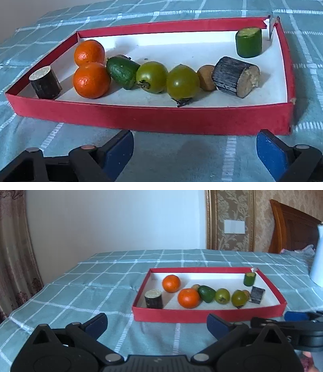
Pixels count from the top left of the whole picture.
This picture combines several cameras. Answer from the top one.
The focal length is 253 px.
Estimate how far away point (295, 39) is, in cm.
35.1
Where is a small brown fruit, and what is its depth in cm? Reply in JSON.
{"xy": [207, 77], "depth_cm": 25.3}
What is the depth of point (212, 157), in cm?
19.0
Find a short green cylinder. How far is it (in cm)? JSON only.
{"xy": [249, 41], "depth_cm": 29.5}
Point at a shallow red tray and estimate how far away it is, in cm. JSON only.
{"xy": [150, 118], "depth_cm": 20.6}
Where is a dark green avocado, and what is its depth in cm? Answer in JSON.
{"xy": [121, 71], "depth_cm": 26.6}
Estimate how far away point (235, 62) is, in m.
0.241
